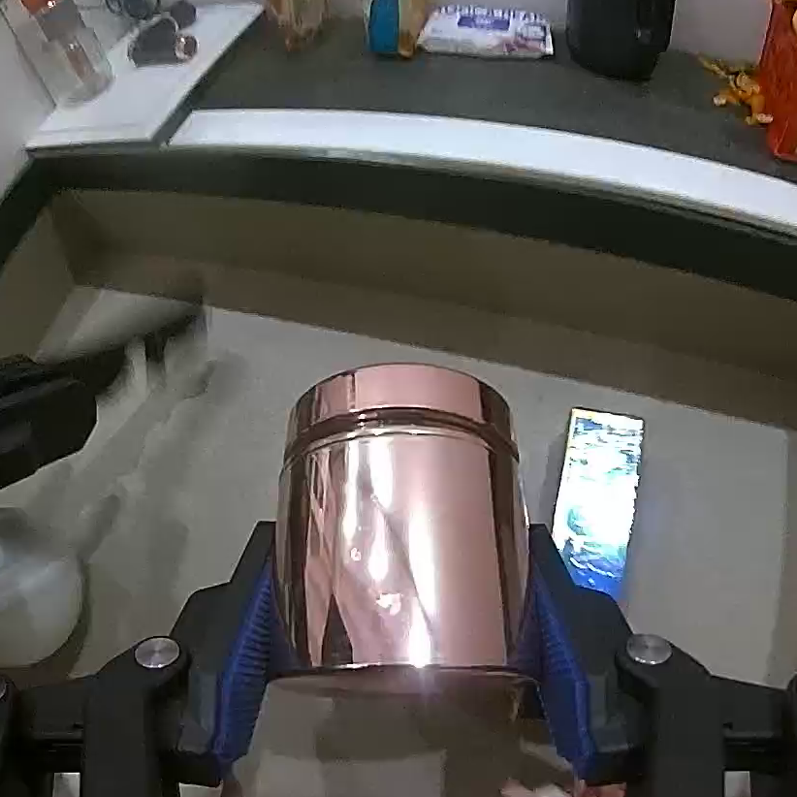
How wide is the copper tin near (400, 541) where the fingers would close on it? Something like 4.2 centimeters.
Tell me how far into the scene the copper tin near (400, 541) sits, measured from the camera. It's 8.7 centimeters away.
